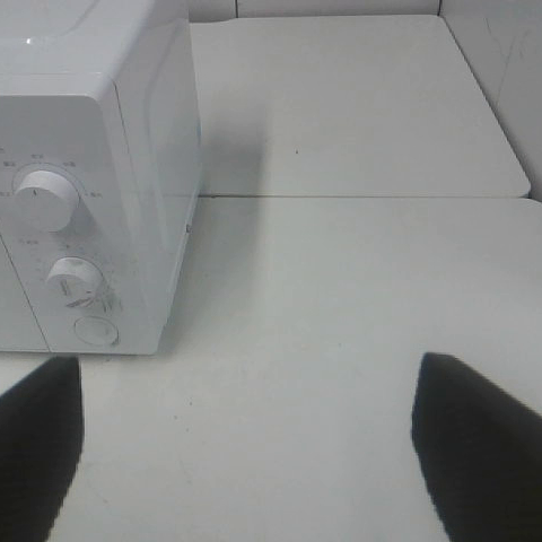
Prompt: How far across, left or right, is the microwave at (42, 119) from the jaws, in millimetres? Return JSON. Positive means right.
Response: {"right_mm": -114}

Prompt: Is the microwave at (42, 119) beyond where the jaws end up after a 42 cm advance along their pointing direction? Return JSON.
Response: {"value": false}

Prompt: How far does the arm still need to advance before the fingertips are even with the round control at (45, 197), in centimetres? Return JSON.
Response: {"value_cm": 23.9}

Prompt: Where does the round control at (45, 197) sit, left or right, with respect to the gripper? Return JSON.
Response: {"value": "left"}

